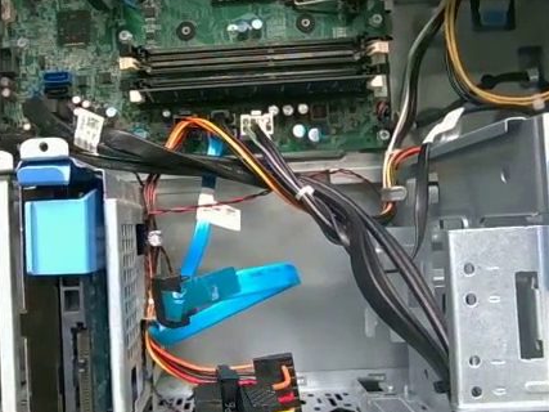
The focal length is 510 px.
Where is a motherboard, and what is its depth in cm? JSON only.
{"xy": [152, 12], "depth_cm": 32.0}
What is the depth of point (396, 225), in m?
0.29
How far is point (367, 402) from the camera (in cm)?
29.5
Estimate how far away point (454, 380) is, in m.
0.17
